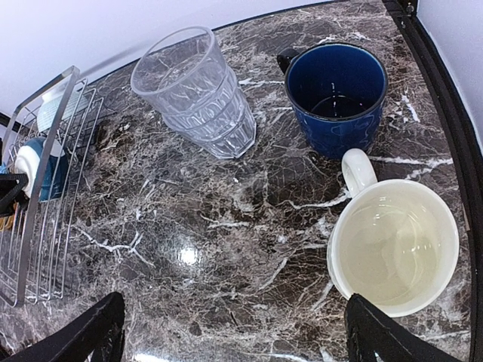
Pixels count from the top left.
(1) Which has less clearance from the photo's bottom edge, the dark blue mug at (336, 81) or the cream mug at (393, 249)?
1. the cream mug
2. the dark blue mug
Solution: 1.
(2) Which vertical line of a 3x3 composition grid lies closer to the cream mug at (393, 249): right or left?
1. right
2. left
Solution: 1.
